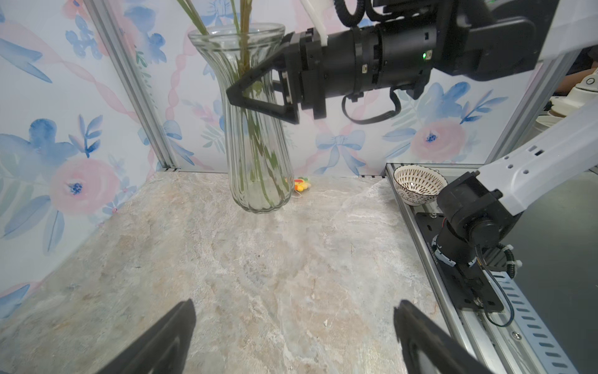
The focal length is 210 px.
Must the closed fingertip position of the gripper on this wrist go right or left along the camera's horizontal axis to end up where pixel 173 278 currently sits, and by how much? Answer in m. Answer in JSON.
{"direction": "left", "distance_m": 0.225}

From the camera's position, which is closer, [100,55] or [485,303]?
[485,303]

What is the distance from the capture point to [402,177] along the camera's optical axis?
535 millimetres

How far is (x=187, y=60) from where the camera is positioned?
0.542 meters

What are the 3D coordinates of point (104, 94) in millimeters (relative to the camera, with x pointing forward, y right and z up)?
(520, -473, 226)

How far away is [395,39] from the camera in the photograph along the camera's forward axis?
0.606 feet

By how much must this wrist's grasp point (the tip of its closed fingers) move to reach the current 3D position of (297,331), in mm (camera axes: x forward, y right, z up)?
(224, 6, -147)

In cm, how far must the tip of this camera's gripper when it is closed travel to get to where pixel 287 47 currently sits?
19.3

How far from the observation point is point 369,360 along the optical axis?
288mm

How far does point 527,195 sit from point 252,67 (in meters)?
0.366

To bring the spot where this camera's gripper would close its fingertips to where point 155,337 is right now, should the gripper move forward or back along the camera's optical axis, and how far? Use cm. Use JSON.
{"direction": "back", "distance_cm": 2.4}

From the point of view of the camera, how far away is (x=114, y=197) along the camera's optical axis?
21.88 inches

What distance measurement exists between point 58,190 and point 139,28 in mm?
395

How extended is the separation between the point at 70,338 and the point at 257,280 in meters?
0.291

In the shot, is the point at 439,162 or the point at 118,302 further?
the point at 439,162

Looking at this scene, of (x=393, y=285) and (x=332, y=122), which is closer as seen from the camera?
(x=393, y=285)

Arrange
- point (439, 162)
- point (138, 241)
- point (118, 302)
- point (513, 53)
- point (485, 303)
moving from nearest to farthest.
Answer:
point (513, 53) → point (485, 303) → point (118, 302) → point (138, 241) → point (439, 162)

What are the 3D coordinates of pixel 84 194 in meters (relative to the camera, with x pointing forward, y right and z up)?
(0.482, -0.486, -0.006)

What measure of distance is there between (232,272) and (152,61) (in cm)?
55.5

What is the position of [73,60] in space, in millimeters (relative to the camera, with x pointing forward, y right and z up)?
(455, -479, 267)

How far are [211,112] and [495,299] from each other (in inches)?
29.11

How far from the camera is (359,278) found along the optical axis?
378mm

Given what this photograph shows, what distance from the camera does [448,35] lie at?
0.595ft

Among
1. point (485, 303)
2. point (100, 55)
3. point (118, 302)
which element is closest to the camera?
point (485, 303)

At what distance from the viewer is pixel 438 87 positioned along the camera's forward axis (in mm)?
517

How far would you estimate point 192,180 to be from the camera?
2.021ft

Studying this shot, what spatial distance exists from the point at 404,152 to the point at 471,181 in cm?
33.9
